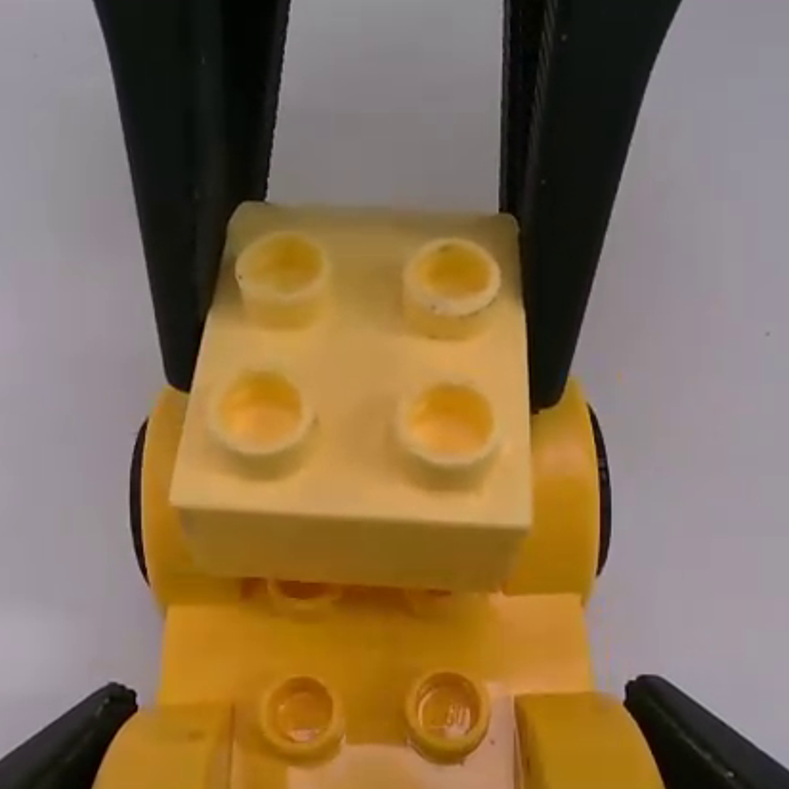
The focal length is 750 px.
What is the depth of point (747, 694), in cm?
10.5
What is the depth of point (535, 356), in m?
0.078
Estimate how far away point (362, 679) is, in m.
0.084
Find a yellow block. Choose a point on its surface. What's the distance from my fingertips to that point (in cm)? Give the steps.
Where the fingertips would meet: at (381, 723), depth ≈ 9.5 cm
Yellow block: at (354, 449), depth ≈ 6.8 cm
Forward = object depth - fingertip depth = 6.8 - 9.5 = -2.7 cm
Right of the fingertips ≈ -0.3 cm
Down from the fingertips ≈ -3.5 cm
Total distance = sqrt(forward^2 + right^2 + down^2) = sqrt((-2.7)^2 + (-0.3)^2 + (-3.5)^2) = 4.4 cm
